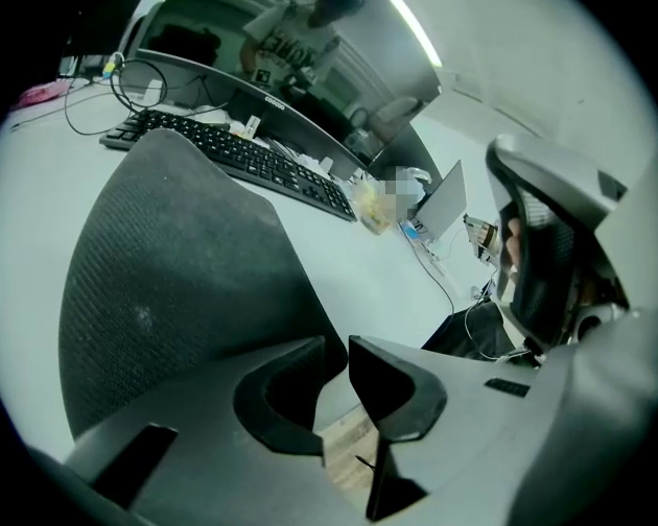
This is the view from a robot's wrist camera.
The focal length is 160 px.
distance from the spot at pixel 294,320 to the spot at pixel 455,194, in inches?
42.4 inches or so.

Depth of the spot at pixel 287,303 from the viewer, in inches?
It's about 5.0 inches away.

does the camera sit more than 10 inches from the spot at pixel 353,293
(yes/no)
no

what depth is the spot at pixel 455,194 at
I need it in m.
0.727 metres or so.

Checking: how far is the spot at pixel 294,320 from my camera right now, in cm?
Maybe 12.3 centimetres.

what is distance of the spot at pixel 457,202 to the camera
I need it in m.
0.815 metres.

